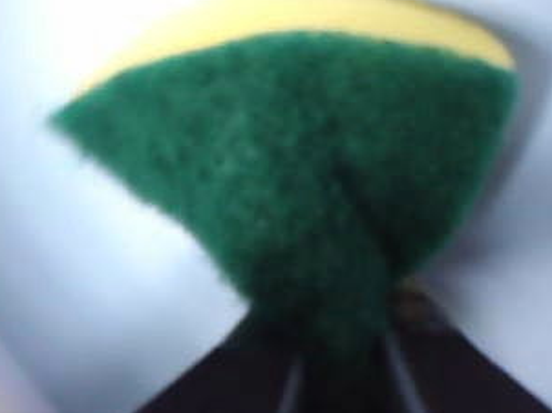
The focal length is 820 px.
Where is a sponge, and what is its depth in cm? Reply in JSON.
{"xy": [313, 125], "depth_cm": 11.7}
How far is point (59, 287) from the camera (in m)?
0.153
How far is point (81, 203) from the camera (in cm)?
14.8
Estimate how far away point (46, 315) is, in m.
0.153
